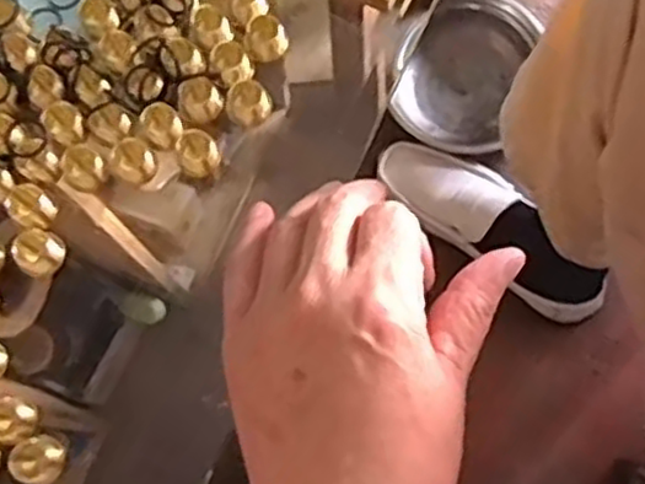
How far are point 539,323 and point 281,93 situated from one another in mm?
370

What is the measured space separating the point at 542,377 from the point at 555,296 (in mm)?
112

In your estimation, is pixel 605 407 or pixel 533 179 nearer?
pixel 533 179

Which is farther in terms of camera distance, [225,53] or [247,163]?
[247,163]

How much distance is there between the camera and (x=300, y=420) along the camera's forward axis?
0.920ft

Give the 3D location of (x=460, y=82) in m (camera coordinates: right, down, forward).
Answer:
(0.153, -0.177, 0.929)

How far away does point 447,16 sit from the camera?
917 mm

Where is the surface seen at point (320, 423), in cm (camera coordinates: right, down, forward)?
(-0.1, 6.0, 27.7)

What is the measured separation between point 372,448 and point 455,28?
2.382 feet

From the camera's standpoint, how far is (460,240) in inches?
32.66

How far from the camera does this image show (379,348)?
10.75 inches

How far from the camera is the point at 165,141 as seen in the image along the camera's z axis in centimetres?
40.6

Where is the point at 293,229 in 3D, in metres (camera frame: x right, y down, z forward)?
(-0.012, -0.005, 0.329)

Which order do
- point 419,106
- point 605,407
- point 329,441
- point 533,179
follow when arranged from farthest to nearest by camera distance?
1. point 419,106
2. point 605,407
3. point 533,179
4. point 329,441

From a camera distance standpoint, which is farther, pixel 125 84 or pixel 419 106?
pixel 419 106

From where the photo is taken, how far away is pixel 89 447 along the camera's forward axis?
2.739 ft

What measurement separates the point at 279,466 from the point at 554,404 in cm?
63.8

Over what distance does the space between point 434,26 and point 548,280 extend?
315 mm

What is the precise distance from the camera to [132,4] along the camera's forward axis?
1.357ft

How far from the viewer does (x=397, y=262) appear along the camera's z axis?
29.2 cm

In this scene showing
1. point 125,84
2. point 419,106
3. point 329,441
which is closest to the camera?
point 329,441

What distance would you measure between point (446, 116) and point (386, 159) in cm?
11.0

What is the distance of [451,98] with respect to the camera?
93.0cm
